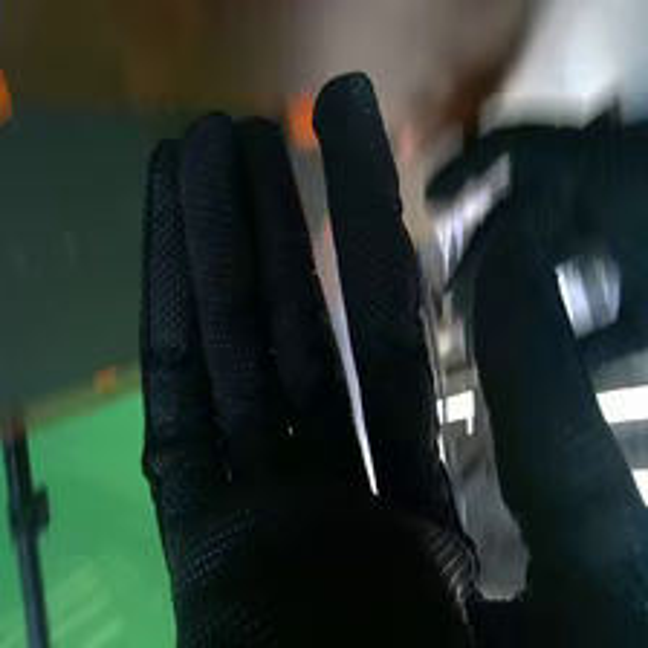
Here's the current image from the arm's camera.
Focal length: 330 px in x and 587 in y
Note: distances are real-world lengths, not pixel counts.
how far the spot at (221,85) from the spot at (91,525)
Answer: 130 cm.
What's the camera's distance to the spot at (114,41)?
Answer: 10 cm.
Based on this photo, what's the distance between the spot at (131,467) and the spot at (284,44)?
Answer: 132 cm.
Which of the spot at (284,44) and the spot at (131,467) is at the greater distance from the camera?
Answer: The spot at (131,467).
Which has the larger distance to the camera, the spot at (88,163) or the spot at (85,458)?
Answer: The spot at (85,458).
Does the spot at (91,525) or the spot at (221,85) sit farther from the camera?
Answer: The spot at (91,525).
How far is the spot at (88,163) located from the spot at (114,41)?
Answer: 5 cm.
